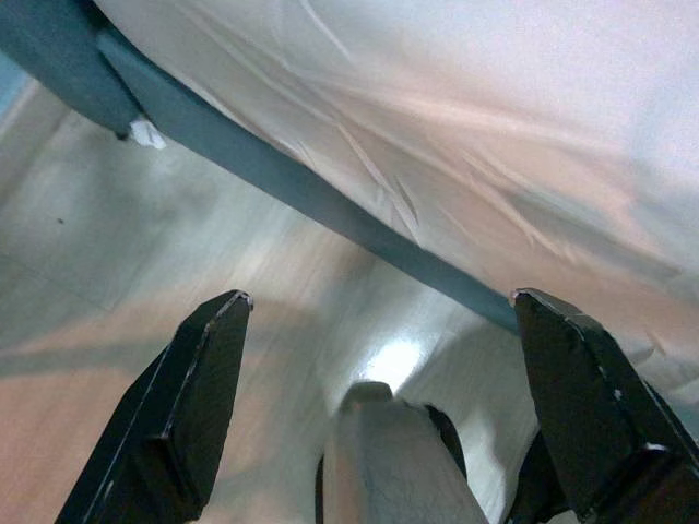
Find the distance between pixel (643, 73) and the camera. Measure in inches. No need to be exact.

approximately 6 inches

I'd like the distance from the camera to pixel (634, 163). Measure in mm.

approximately 163 millimetres

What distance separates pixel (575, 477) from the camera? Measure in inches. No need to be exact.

approximately 3 inches

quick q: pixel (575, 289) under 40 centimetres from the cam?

yes

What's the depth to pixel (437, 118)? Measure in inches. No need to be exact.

approximately 7 inches

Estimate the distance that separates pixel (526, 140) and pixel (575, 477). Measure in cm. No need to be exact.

approximately 13 centimetres

